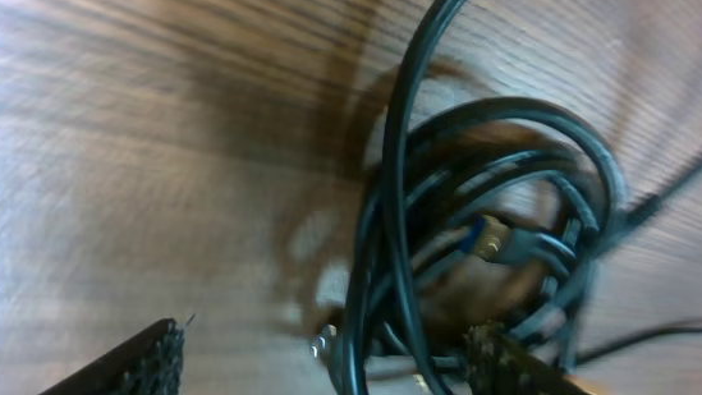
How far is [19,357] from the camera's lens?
9.9 centimetres

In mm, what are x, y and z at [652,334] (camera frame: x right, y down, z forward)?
(202, 92, 285)

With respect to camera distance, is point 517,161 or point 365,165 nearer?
point 365,165

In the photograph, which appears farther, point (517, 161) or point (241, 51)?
point (517, 161)

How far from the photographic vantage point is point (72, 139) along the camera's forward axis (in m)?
0.082

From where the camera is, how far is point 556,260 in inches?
6.73

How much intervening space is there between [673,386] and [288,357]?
0.398 metres

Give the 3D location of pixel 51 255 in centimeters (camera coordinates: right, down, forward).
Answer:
(-6.8, 1.3, 9.1)

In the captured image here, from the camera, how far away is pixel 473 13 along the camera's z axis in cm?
10.8

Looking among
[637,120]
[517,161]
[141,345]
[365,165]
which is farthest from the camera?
[637,120]

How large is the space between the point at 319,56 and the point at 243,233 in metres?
0.049

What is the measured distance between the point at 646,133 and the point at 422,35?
11.9 cm

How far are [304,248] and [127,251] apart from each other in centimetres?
4.7

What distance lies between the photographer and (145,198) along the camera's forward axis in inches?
3.70

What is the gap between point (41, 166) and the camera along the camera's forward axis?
0.081 meters

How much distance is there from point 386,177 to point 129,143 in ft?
0.205

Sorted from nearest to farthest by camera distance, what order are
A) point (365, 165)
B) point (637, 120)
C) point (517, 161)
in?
point (365, 165), point (517, 161), point (637, 120)

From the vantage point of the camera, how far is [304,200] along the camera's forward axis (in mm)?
113

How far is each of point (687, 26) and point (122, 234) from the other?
0.620ft

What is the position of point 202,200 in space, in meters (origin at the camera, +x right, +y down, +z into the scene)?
(-0.036, 0.001, 0.100)

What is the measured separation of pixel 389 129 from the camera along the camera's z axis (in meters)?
0.108

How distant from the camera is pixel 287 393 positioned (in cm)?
15.1

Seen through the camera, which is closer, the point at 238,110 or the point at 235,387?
the point at 238,110
